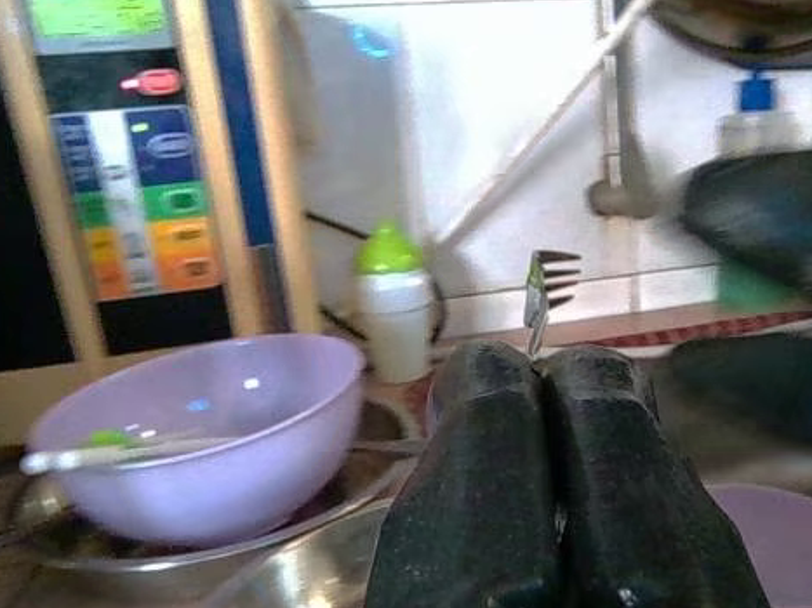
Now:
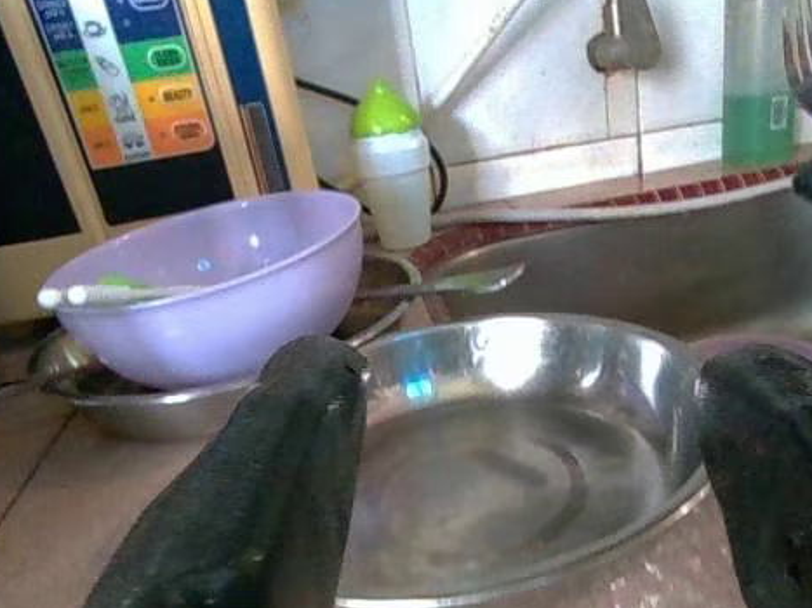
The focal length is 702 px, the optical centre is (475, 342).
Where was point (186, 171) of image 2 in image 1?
[189, 303]
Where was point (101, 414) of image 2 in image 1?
[77, 574]
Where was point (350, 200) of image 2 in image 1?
[351, 352]
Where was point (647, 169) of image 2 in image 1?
[644, 308]
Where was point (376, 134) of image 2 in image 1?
[379, 272]
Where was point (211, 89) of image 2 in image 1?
[222, 231]
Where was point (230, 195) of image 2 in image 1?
[230, 330]
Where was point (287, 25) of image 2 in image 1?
[301, 161]
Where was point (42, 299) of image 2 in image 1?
[32, 465]
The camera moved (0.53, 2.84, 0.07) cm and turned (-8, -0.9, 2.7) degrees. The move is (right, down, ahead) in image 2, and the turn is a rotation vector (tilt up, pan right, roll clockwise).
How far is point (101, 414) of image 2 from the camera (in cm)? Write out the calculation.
In image 1: (77, 574)
Lens distortion: small
With the camera's turn undone = (77, 574) rotated by (8, 0.9, -2.7) degrees = (114, 485)
Shift in y = 485 - 414 = 71 px
Pixels from centre = 485 - 342 = 143 px
Depth = (focal length × move down - pixels from centre × move ahead) / shift = (702 × 2.84 - 143 × 0.07) / 71 = (1993.68 - 10.01) / 71 = 1983.67 / 71 = 27.9 cm
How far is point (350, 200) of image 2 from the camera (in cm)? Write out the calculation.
In image 1: (351, 352)
Lens distortion: small
With the camera's turn undone = (351, 352) rotated by (8, 0.9, -2.7) degrees = (360, 259)
Shift in y = 259 - 200 = 59 px
Pixels from centre = 259 - 342 = -83 px
Depth = (focal length × move down - pixels from centre × move ahead) / shift = (702 × 2.84 - (-83) × 0.07) / 59 = (1993.68 - (-5.81)) / 59 = 1999.49 / 59 = 33.9 cm
